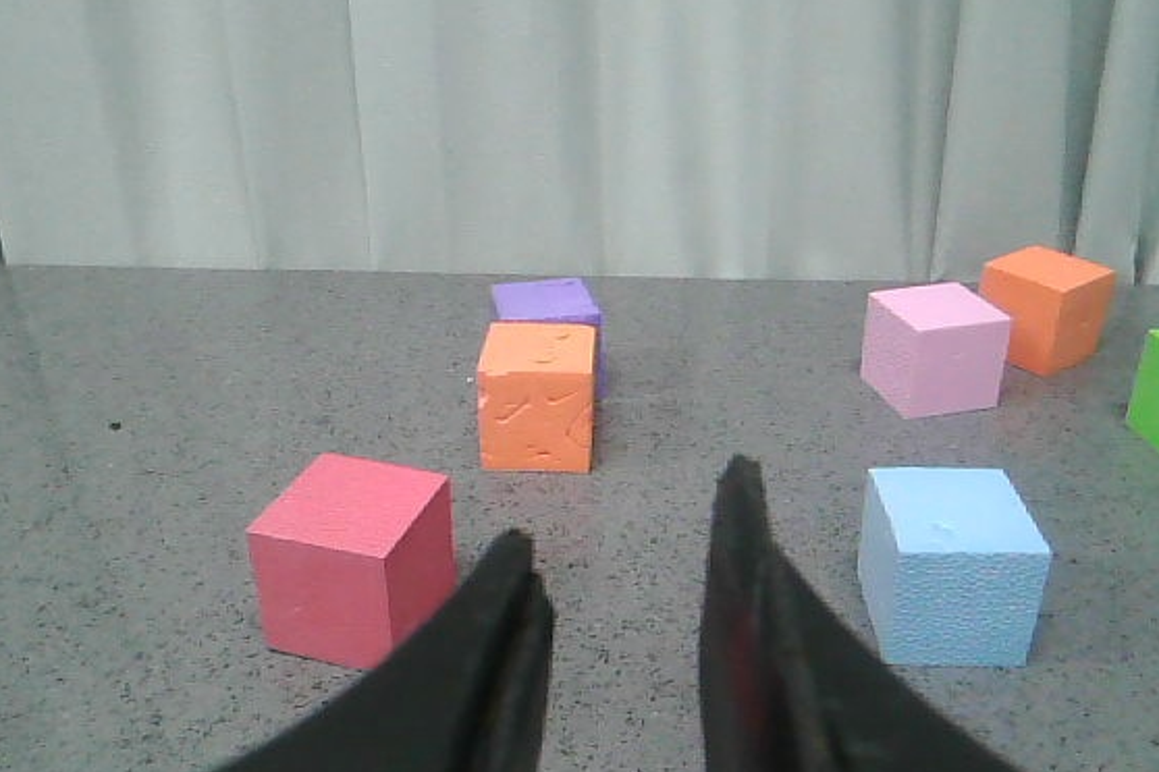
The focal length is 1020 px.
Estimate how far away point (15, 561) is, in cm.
48.1
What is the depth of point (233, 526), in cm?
50.9
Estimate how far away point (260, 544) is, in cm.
40.2
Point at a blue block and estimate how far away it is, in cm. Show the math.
Pixel: (956, 555)
Endpoints: (950, 665), (957, 470)
Span in the image = √((957 − 950)² + (665 − 470)²) = 195 px
Real span ≈ 8.3 cm
Depth = focal length × real span ÷ span in the image = 1020 × 8.3 ÷ 195 = 43.4 cm
